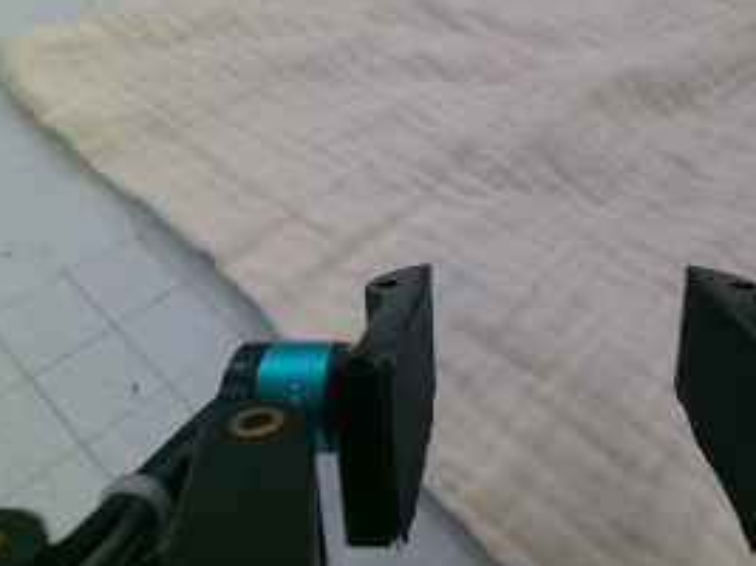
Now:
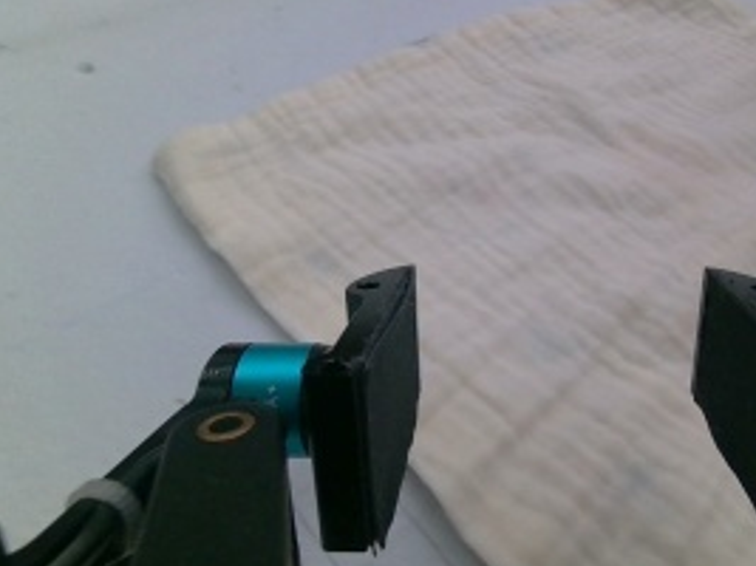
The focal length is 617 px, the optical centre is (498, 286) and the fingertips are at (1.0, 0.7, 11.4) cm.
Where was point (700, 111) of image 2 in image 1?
[550, 0]
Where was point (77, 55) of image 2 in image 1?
out of view
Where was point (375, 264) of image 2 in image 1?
[214, 131]
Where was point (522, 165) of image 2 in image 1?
[369, 48]
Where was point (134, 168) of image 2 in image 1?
out of view
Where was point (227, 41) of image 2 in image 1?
out of view
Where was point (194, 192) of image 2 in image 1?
[29, 79]
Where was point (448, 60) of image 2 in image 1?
out of view
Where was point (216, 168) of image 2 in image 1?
[55, 61]
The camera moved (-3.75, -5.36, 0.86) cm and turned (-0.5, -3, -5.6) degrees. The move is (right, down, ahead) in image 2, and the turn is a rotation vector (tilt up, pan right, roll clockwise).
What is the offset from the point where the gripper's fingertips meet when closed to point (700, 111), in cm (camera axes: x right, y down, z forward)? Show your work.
Match in image 1: (550, 0)
Lens distortion: small
Corrected for the turn = (550, 0) rotated by (0.5, 3, 5.6) degrees = (611, 0)
Disparity in y = 0 - 111 = -111 px
Pixels from centre = 0 - 286 = -286 px
Depth = (focal length · move down - pixels from centre · move ahead) / disparity = (617 · (-5.36) - (-286) · 0.86) / (-111) = (-3307.12 - (-245.96)) / (-111) = -3061.16 / (-111) = 27.6 cm
Right of the camera = (x - centre x) · depth / focal length = (700 - 498) · 27.6 / 617 = 9.0 cm
Down from the camera = (y - centre y) · depth / focal length = (111 - 286) · 27.6 / 617 = -7.8 cm
Offset = (right, down, depth) - fingertips = (9.0, -7.8, 27.6) - (1.0, 0.7, 11.4) = (8.0, -8.5, 16.2) cm
Is that point where the fingertips would close? no
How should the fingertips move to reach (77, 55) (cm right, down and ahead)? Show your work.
Match in image 1: out of view, so can't triangulate
Estimated depth ≈ 24.2 cm
Right of the camera ≈ -16.7 cm
Down from the camera ≈ -9.2 cm
Offset = (right, down, depth) - fingertips = (-16.7, -9.2, 24.2) - (1.0, 0.7, 11.4) = (-17.7, -9.9, 12.8) cm
Is that point where the fingertips would close? no
